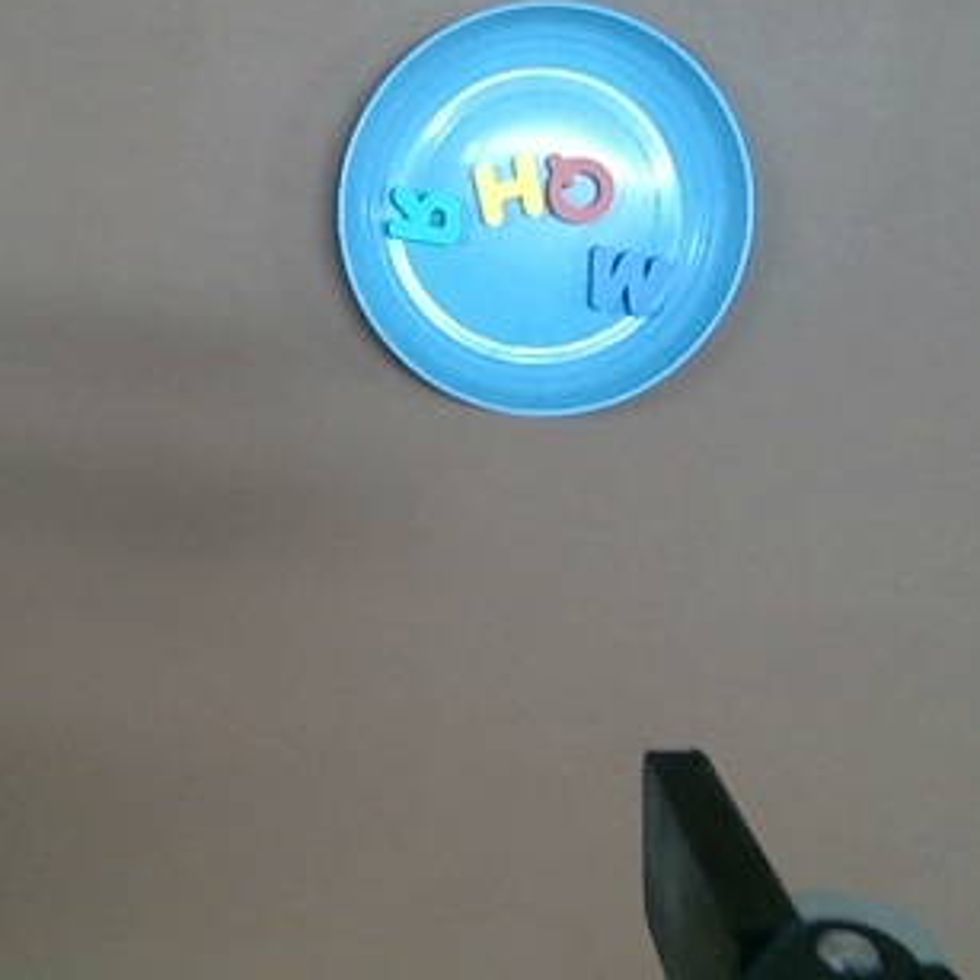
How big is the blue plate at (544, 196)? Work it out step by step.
True span ≈ 19.7 cm
Edges: (545, 1), (545, 413)
Span in the image = 413 − 1 = 412 px
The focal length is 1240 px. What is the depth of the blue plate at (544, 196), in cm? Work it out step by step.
Distance from the camera = focal length × true span / span in the image = 1240 × 19.7 / 412 = 59.3 cm
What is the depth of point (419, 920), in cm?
65.1
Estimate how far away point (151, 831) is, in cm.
64.8
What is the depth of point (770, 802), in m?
0.641
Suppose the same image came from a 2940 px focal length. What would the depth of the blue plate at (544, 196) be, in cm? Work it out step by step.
Distance from the camera = focal length × true span / span in the image = 2940 × 19.7 / 412 = 140.6 cm
